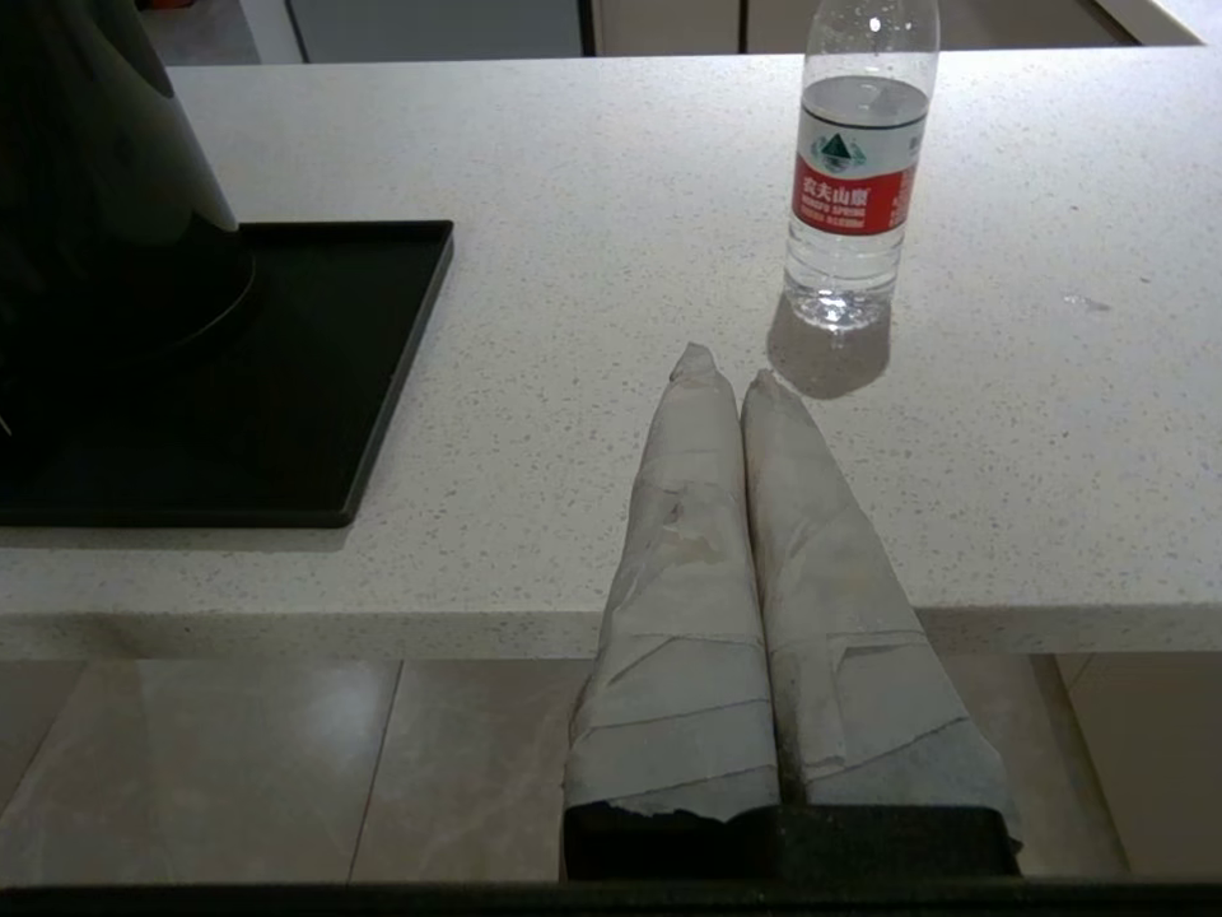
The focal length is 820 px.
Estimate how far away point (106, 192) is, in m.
0.378
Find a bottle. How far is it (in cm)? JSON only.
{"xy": [842, 294], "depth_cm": 44.1}
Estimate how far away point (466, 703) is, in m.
1.185
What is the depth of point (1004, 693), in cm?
117.2
